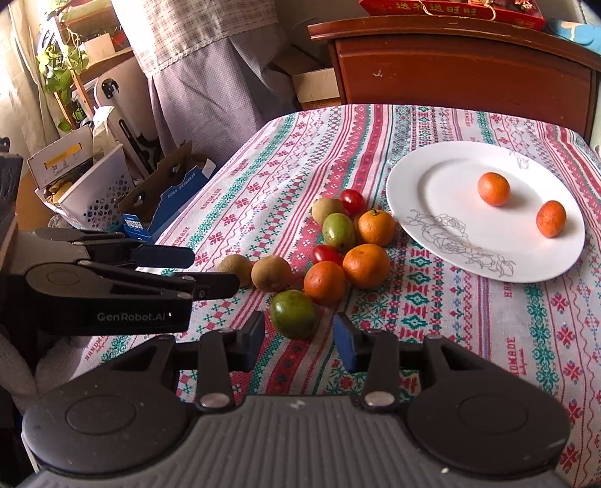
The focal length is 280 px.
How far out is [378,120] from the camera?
14.79 inches

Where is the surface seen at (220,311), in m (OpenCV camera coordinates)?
(-0.059, 0.045, 0.208)

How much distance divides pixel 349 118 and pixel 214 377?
418 mm

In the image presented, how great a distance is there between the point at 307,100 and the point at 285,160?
11.81 inches

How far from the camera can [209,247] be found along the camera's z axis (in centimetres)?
27.0

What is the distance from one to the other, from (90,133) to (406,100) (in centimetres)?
72.5

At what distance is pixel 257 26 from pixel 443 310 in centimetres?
65.3

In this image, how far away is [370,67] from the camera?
35.5 cm

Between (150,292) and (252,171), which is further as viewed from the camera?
(252,171)

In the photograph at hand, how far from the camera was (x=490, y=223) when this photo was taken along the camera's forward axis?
196 mm

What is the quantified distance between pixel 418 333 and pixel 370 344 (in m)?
0.081

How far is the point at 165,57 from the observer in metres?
0.464

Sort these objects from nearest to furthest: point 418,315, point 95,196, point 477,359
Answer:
point 477,359 → point 418,315 → point 95,196

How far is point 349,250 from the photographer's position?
0.212m

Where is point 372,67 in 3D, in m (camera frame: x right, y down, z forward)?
(0.118, -0.287, 0.354)

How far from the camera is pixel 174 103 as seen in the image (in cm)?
54.7

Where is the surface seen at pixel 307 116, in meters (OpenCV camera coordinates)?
(0.019, -0.224, 0.424)

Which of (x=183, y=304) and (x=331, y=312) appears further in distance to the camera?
(x=331, y=312)

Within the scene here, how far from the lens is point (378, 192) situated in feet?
0.865

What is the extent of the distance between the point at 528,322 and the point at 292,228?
0.698 feet

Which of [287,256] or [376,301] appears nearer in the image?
[376,301]

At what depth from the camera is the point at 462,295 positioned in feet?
0.545

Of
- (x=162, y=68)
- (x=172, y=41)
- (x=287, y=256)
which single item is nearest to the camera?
(x=287, y=256)
